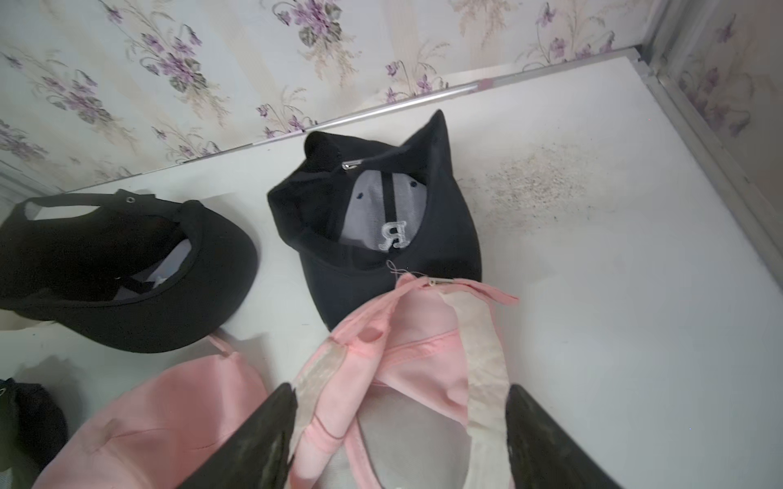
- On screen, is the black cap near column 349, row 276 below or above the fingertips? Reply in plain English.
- The black cap near column 349, row 276 appears above the fingertips in the photo.
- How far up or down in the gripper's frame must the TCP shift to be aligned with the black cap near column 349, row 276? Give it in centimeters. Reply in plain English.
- The up/down offset of the black cap near column 349, row 276 from the tool axis, in the gripper's frame, is 6.3 cm down.
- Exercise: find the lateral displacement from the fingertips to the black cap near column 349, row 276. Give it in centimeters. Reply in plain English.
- The left/right gap between the gripper fingers and the black cap near column 349, row 276 measures 4.7 cm to the left.
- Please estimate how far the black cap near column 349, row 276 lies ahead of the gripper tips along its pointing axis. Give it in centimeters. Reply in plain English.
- Along the gripper's pointing direction, the black cap near column 349, row 276 lies ahead of the fingertips by 17.1 cm.
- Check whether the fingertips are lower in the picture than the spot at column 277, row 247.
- Yes.
